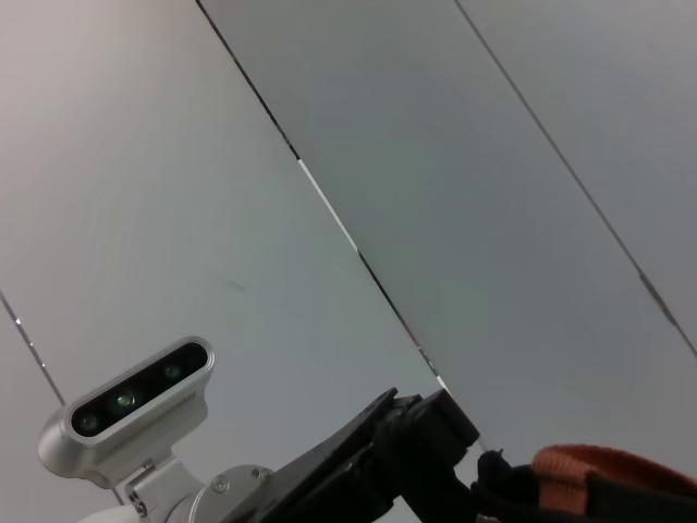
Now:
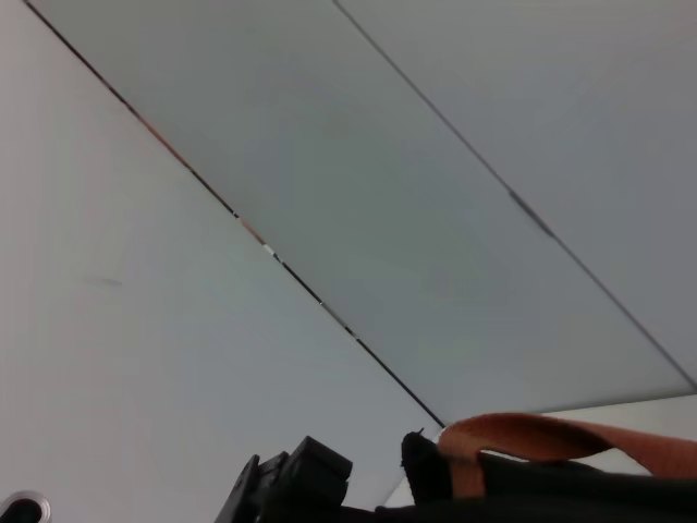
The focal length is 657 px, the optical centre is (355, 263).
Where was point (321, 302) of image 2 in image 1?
[419, 346]
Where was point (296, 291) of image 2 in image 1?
[398, 330]
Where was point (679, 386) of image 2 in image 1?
out of view
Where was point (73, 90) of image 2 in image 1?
[241, 110]
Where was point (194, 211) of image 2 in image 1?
[321, 237]
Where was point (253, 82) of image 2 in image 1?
[407, 129]
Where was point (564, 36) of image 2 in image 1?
out of view
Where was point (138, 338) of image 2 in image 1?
[248, 341]
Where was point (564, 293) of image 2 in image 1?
[676, 383]
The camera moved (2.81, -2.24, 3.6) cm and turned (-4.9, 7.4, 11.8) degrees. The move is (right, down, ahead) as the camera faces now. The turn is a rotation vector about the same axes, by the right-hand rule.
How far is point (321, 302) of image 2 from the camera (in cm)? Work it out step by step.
In image 1: (419, 346)
Lens distortion: small
With the camera's turn undone = (419, 346) rotated by (4.9, -7.4, -11.8) degrees = (344, 283)
Parallax in x = 344 - 321 = 23 px
Pixels from centre = 344 - 355 = -11 px
Depth = (focal length * move right - pixels from centre * move ahead) / parallax = (657 * 2.81 - (-11) * 3.6) / 23 = (1846.17 - (-39.6)) / 23 = 1885.77 / 23 = 82.0 cm
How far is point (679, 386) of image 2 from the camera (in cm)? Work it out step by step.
In image 1: out of view, so can't triangulate
Estimated depth: about 53.0 cm
